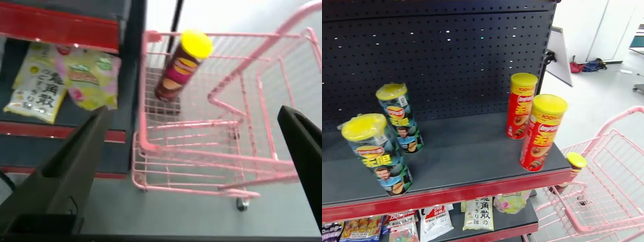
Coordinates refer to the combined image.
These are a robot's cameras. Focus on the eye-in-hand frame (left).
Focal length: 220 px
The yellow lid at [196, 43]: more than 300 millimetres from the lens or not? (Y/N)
Y
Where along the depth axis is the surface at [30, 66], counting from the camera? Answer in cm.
67.1 centimetres
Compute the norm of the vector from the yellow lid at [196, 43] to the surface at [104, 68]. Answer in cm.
22.6 centimetres
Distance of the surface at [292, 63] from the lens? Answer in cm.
161.9 centimetres
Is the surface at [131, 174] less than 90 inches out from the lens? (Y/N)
Y
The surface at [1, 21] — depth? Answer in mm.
280 millimetres
